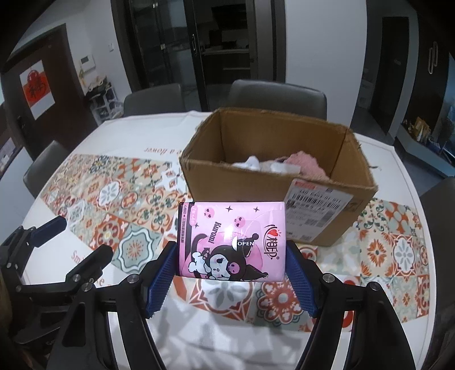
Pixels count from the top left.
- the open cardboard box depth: 8 inches
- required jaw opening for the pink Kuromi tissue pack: 2 inches
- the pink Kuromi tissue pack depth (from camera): 4 inches
